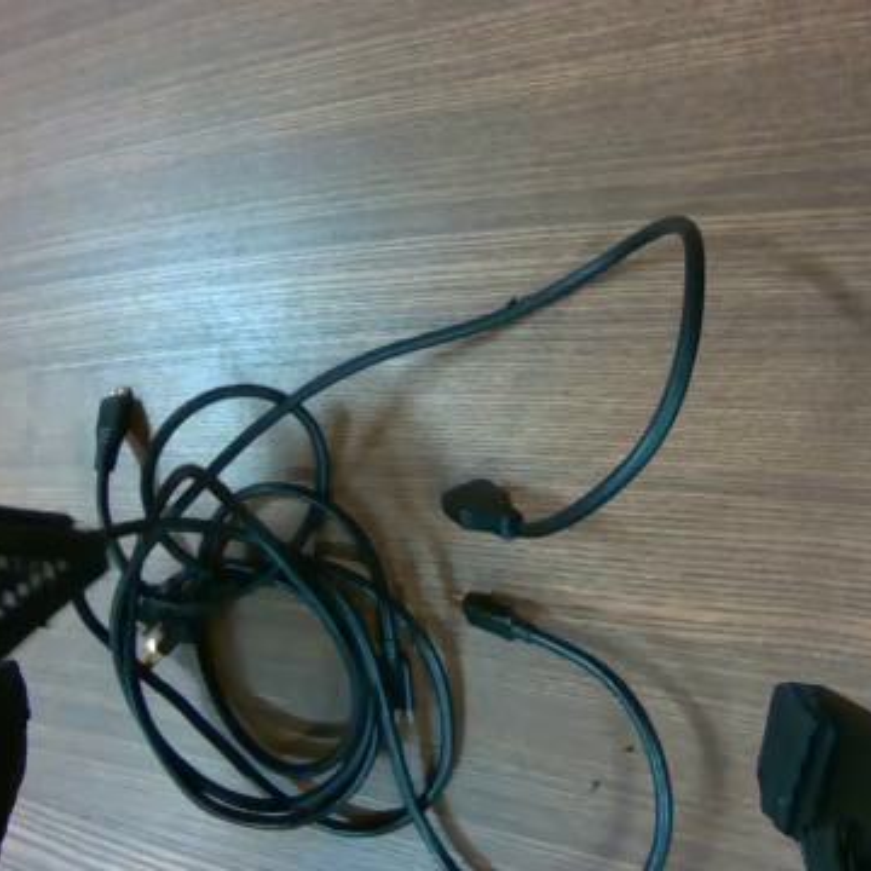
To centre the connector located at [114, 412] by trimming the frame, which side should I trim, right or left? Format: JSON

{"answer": "right"}

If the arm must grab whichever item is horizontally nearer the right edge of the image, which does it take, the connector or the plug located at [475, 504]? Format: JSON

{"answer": "the plug"}

